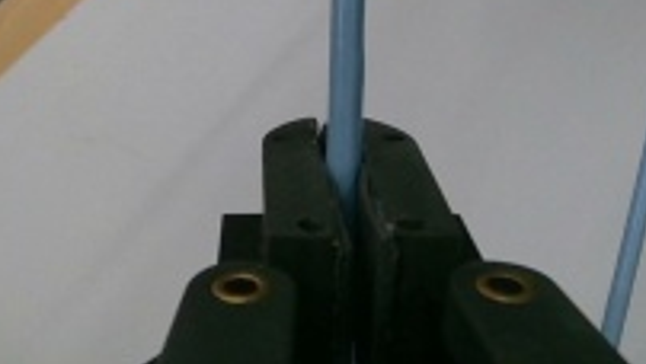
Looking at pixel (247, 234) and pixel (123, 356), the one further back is pixel (123, 356).
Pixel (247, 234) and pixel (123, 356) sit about 0.239 m from each other.
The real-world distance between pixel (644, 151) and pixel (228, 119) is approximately 0.189 m.
